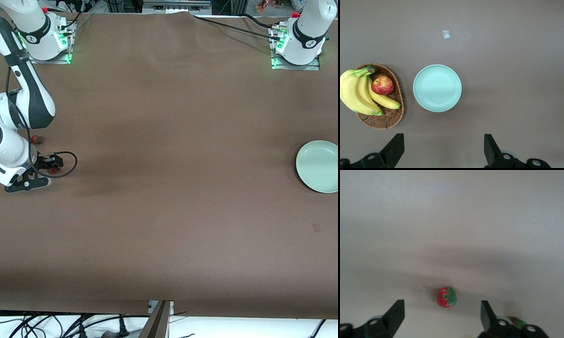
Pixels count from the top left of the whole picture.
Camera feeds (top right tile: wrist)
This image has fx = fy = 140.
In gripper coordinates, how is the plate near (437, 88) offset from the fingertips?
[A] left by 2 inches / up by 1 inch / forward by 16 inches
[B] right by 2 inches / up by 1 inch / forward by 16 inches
[A] left by 2 inches / up by 1 inch / forward by 16 inches
